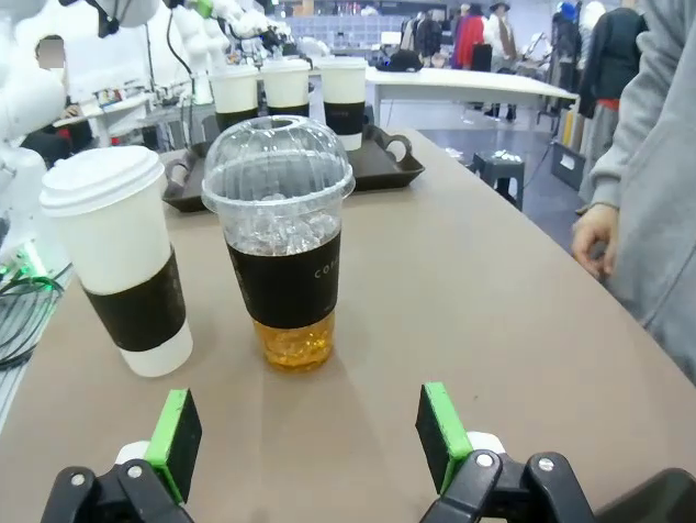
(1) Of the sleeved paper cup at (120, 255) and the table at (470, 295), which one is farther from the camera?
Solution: table
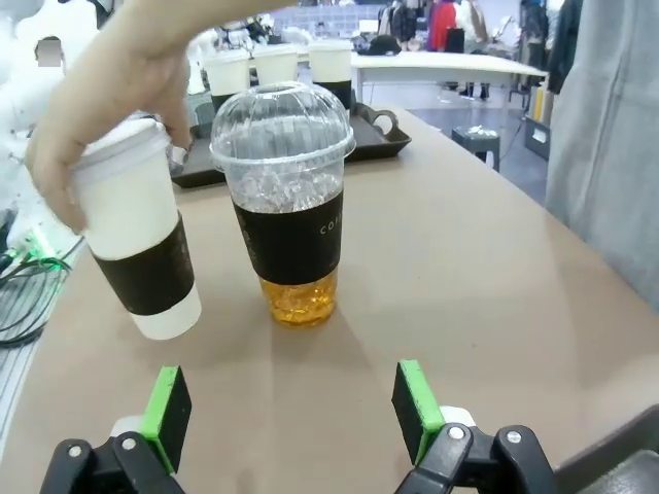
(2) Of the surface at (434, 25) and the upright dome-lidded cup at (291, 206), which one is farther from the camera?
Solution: surface at (434, 25)
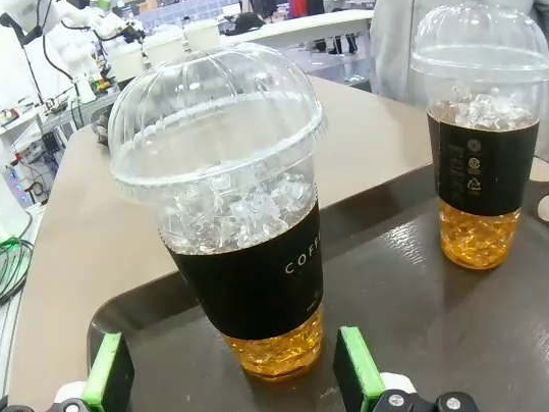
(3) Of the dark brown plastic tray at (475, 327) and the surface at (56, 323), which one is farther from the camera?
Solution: surface at (56, 323)
